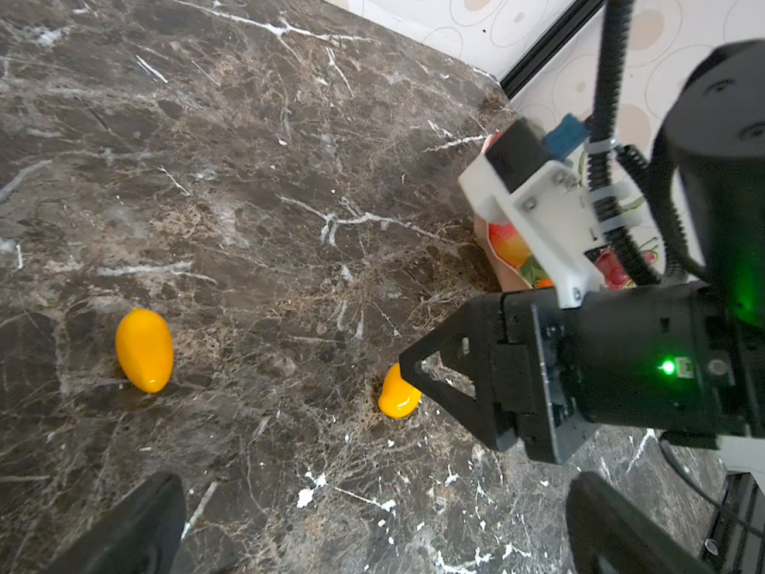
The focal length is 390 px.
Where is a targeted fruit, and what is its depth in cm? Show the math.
Position in the image: (398, 396)
Endpoints: (384, 380), (410, 413)
Apparent size = √((410 - 384)² + (413 - 380)²) = 42 px
True size ≈ 2.7 cm
Depth = focal length · true size / apparent size = 390 · 2.7 / 42 = 25.1 cm
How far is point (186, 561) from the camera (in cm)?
17.7
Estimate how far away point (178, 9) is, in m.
0.34
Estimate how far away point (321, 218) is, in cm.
32.2
